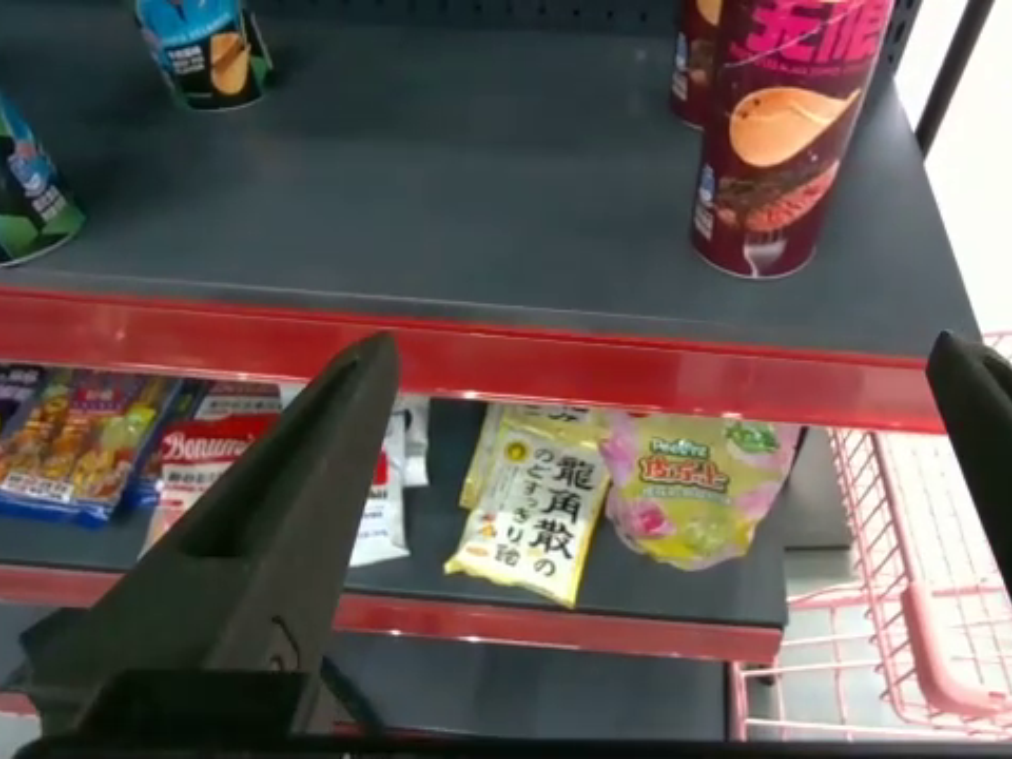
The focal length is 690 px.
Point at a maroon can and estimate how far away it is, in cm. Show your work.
Pixel: (774, 146)
Endpoints: (704, 123), (846, 143)
Apparent size = sqrt((846 - 704)**2 + (143 - 123)**2) = 143 px
True size ~ 6.1 cm
Depth = focal length * true size / apparent size = 690 * 6.1 / 143 = 29.4 cm
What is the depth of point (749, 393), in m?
0.337
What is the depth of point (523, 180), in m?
0.400
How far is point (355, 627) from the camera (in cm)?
69.7
